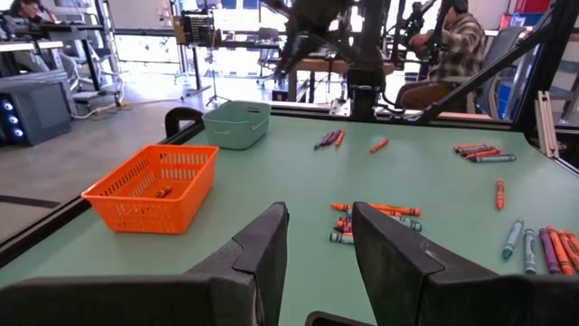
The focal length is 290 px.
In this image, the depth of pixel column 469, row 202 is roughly 431 mm.
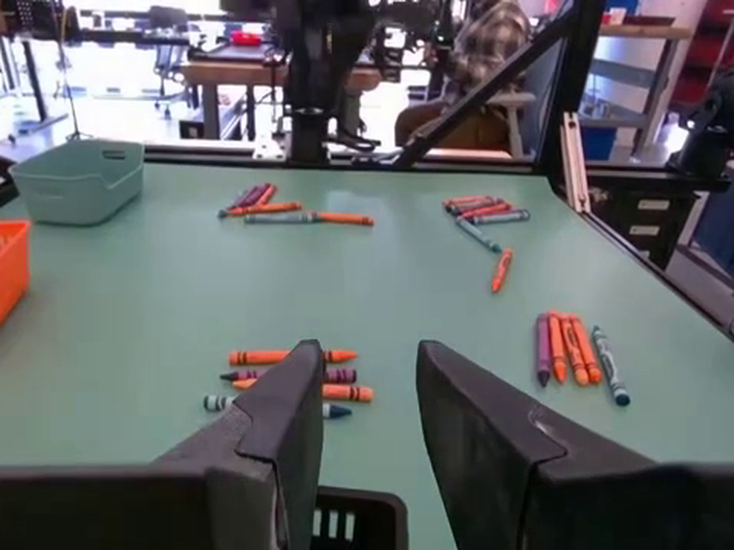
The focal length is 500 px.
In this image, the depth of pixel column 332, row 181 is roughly 725 mm.
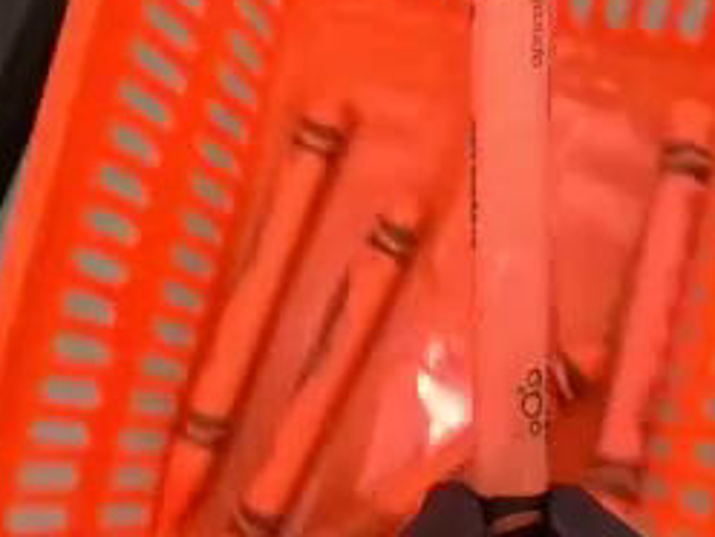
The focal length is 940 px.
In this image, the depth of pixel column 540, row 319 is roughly 104 mm.
